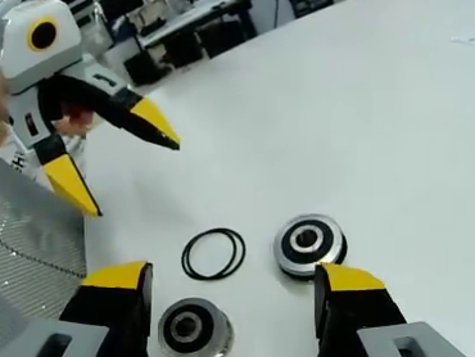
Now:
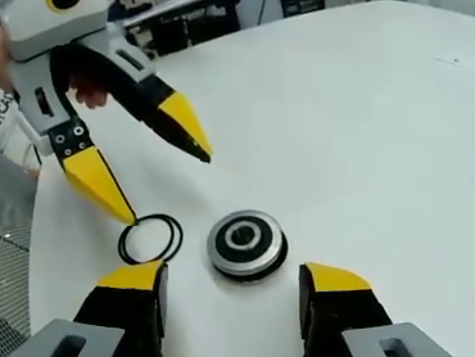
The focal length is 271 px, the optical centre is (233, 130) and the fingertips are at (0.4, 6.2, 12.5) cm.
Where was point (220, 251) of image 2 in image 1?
[286, 255]
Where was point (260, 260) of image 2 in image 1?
[324, 260]
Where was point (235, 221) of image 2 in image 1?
[298, 226]
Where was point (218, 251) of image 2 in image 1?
[285, 255]
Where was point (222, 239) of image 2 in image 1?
[288, 244]
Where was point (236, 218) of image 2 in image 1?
[299, 223]
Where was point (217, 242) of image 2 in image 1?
[283, 247]
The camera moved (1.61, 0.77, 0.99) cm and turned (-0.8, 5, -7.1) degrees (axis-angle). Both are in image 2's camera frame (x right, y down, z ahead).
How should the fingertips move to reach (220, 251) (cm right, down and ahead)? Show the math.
Match in image 1: (286, 255)
Lens distortion: too large to triangulate
Estimated depth ≈ 13.4 cm
Right of the camera ≈ -0.7 cm
Down from the camera ≈ 6.4 cm
From the fingertips = (right, down, depth) - fingertips = (-0.7, 6.4, 13.4) - (0.4, 6.2, 12.5) = (-1.1, 0.2, 0.9) cm
Between the fingers? maybe
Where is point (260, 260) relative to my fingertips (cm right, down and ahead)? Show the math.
Match in image 1: (324, 260)
Lens distortion: too large to triangulate
Estimated depth ≈ 12.4 cm
Right of the camera ≈ 1.4 cm
Down from the camera ≈ 6.5 cm
From the fingertips = (right, down, depth) - fingertips = (1.4, 6.5, 12.4) - (0.4, 6.2, 12.5) = (1.0, 0.3, -0.1) cm
Between the fingers? yes
